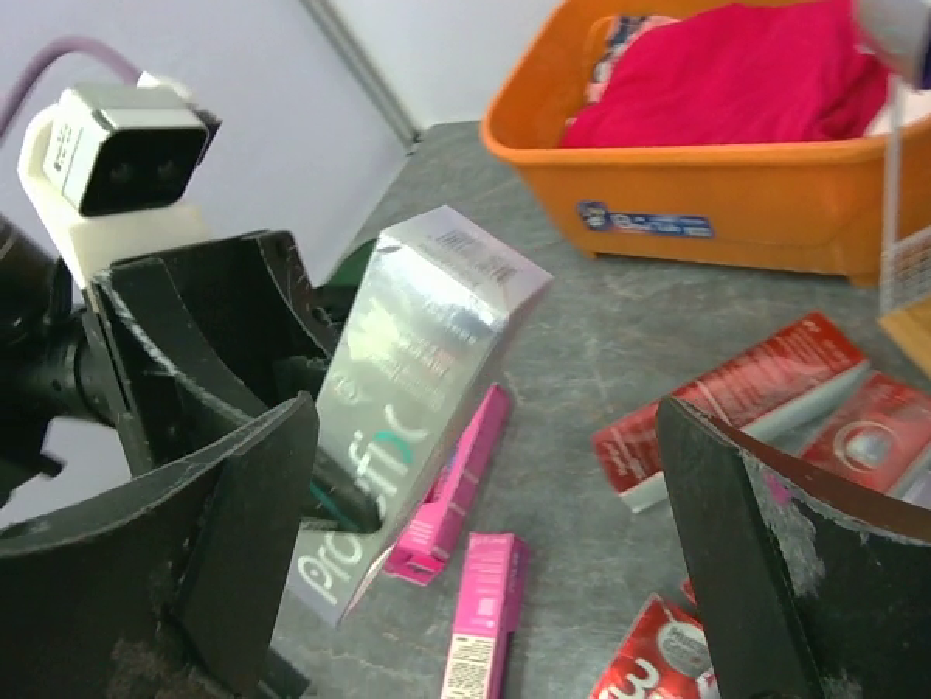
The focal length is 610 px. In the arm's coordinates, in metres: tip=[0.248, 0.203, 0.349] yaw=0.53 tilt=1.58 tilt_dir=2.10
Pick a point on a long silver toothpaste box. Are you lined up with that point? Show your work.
Long silver toothpaste box: at (446, 295)
Going straight down, the gripper lands at: (733, 670)
Offset right in the image ≈ -0.006 m
Offset up in the image ≈ 0.033 m
Image right, in the arm's axes = (cos(yaw), sin(yaw)) = (cos(0.53), sin(0.53)) = (0.863, 0.506)
Image up, in the arm's axes = (-sin(yaw), cos(yaw)) = (-0.506, 0.863)
Move = offset right · image right + offset up · image up = -0.006 · (0.863, 0.506) + 0.033 · (-0.506, 0.863) = (-0.022, 0.025) m
Target = tip + move = (0.248, 0.203) + (-0.022, 0.025) = (0.226, 0.228) m
Length of the move = √((-0.022)² + 0.025²) = 0.033 m
Lined up (within 0.02 m)? 0.033 ≥ 0.02, so no
